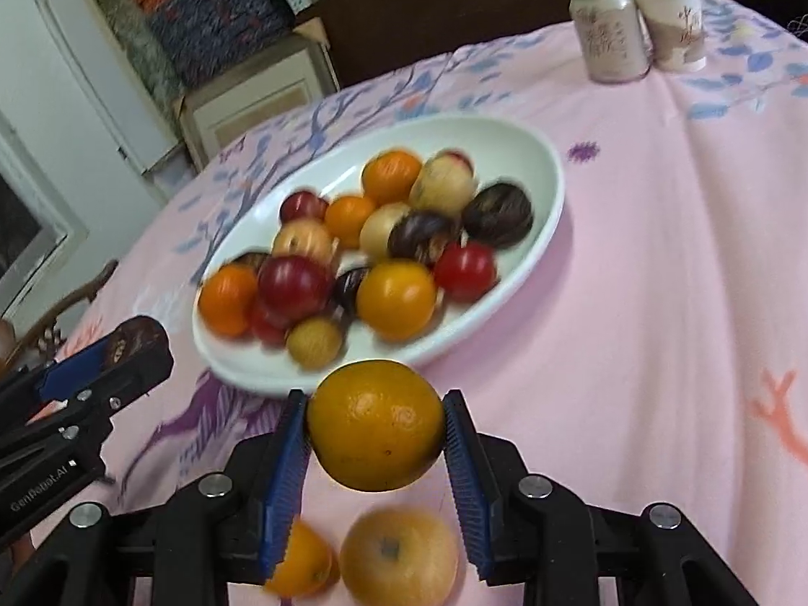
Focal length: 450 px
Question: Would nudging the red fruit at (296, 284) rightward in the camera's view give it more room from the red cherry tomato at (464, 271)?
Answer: no

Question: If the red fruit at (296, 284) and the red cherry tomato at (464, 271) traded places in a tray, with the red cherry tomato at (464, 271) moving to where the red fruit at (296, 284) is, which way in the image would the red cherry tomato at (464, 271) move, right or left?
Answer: left

